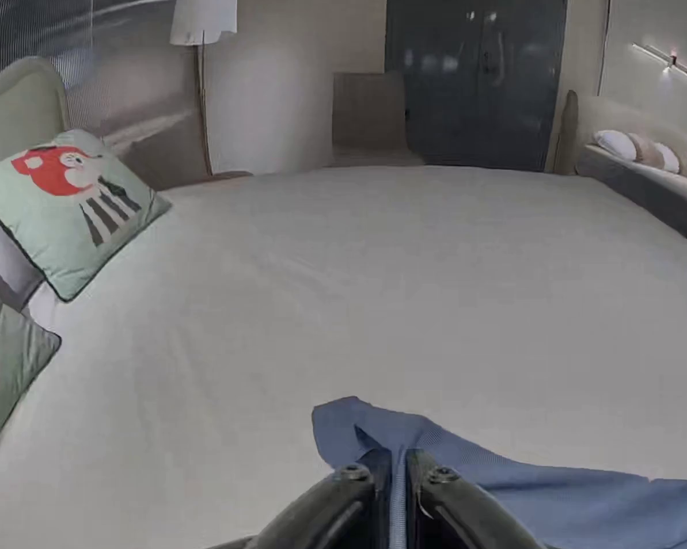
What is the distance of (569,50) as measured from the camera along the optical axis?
1872 millimetres

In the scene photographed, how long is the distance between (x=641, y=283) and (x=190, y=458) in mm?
681

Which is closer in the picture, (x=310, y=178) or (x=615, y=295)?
(x=615, y=295)

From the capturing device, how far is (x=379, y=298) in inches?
16.10

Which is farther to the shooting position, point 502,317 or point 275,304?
point 275,304

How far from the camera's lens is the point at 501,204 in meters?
0.69

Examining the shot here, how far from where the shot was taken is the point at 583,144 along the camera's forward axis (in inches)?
81.29

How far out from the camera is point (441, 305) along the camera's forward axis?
0.39m

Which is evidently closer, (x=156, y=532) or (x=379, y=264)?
(x=156, y=532)

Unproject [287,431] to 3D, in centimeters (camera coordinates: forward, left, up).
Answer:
(26.0, 5.3, -13.3)

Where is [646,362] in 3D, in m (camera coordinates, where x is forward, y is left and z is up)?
(0.262, -0.356, -0.096)

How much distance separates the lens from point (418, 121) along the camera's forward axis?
2.33 metres

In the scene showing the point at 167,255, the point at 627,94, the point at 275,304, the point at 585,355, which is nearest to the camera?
the point at 585,355

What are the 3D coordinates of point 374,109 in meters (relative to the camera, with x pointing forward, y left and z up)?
(1.586, -0.130, 0.869)

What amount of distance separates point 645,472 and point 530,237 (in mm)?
461

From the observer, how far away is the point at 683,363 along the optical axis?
24.6 cm

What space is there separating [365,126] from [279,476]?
1.68 metres

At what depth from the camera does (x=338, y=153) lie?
61.90 inches

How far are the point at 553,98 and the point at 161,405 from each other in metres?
3.12

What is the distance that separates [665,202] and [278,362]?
7.277ft

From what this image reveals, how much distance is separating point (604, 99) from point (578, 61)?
1.313ft

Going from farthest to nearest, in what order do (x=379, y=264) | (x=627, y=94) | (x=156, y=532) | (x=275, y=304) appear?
(x=627, y=94), (x=379, y=264), (x=275, y=304), (x=156, y=532)

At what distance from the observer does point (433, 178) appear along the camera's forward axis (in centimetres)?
86.6
